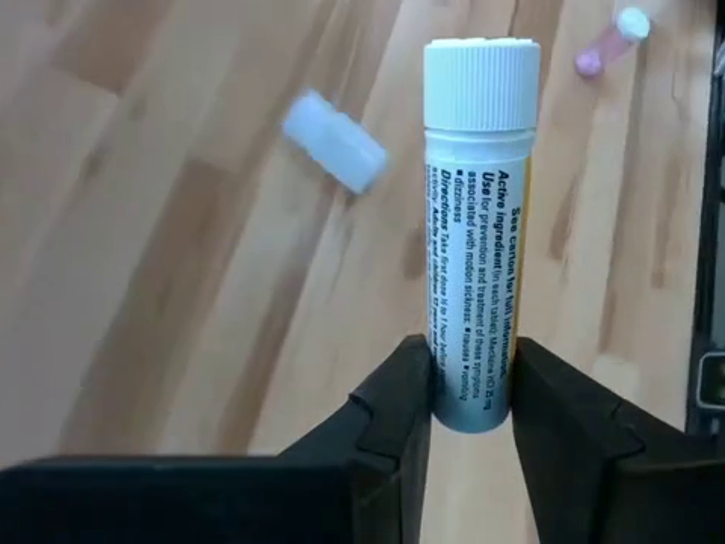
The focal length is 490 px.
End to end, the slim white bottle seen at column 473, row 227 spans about 7.3cm.
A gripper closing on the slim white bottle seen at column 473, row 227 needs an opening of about 1.7cm.
